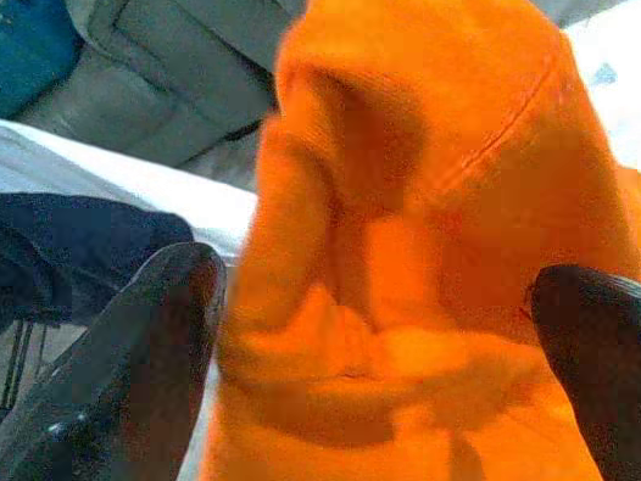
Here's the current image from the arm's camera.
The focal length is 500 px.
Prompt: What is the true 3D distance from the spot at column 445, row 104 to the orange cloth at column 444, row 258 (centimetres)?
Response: about 3.8 cm

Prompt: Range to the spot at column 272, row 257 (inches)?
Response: about 3.5 in

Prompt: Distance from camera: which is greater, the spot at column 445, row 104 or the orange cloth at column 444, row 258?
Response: the orange cloth at column 444, row 258

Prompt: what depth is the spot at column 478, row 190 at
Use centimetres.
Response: about 9.2 cm

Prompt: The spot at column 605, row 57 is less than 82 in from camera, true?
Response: yes

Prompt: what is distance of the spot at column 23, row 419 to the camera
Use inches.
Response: about 2.2 in

